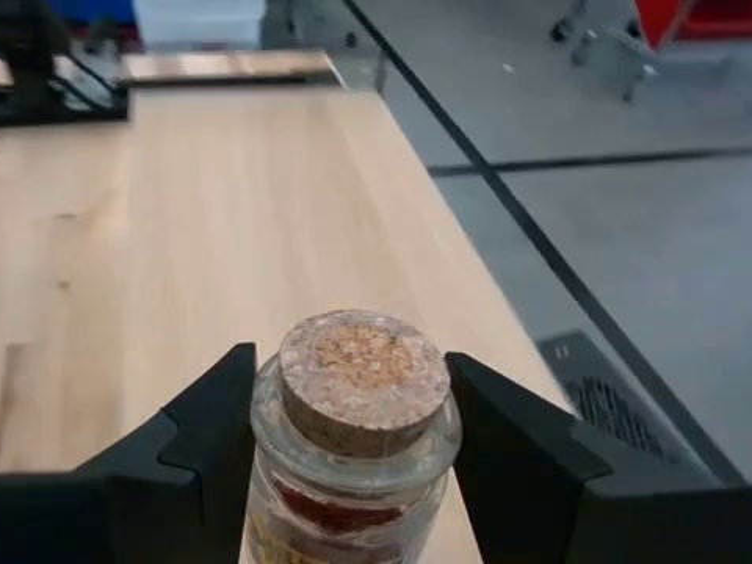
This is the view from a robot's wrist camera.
**Question:** How much is the width of the cork lid at (362, 367)? A rough figure will do. Use a full sentence.
**Answer:** To fit around the cork lid at (362, 367), the fingers should spread 0.03 meters.

